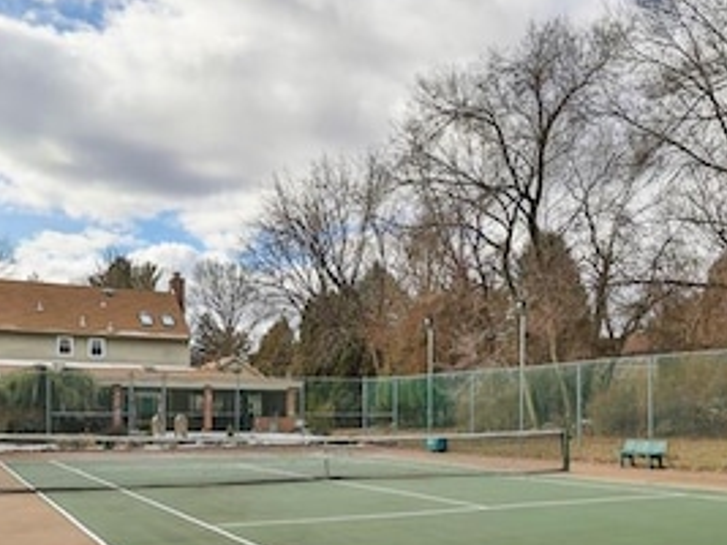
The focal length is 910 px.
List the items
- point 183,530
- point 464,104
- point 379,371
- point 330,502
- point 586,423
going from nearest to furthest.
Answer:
point 183,530 < point 330,502 < point 586,423 < point 464,104 < point 379,371

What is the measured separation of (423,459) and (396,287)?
1905 centimetres

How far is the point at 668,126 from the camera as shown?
27605 mm

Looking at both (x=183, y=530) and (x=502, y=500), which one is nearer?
(x=183, y=530)

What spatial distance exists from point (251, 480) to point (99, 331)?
110 ft

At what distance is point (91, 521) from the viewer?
10.9 metres

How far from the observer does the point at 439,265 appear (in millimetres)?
36696

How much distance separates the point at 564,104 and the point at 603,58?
2259 mm

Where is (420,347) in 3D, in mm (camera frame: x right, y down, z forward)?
(2463, 3165, 38105)

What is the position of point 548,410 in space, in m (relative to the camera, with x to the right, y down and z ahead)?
(5.17, 3.82, 24.74)

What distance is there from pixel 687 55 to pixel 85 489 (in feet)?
70.0

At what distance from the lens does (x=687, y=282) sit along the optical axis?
91.7 ft

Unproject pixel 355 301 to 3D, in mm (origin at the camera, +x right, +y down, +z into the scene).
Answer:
(-279, 1500, 46011)

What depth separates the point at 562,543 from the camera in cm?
865

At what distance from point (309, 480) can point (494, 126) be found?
21391 mm

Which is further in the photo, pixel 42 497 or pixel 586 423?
pixel 586 423

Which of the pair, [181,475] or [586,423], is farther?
[586,423]

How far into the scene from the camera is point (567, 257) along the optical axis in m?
33.3

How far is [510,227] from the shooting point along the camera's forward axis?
35.3 metres

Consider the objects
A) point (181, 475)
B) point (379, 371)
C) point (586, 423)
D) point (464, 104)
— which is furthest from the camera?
point (379, 371)

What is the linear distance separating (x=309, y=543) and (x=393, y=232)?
33.1 meters

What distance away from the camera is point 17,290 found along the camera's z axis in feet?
159

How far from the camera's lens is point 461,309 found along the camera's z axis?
36.0 metres
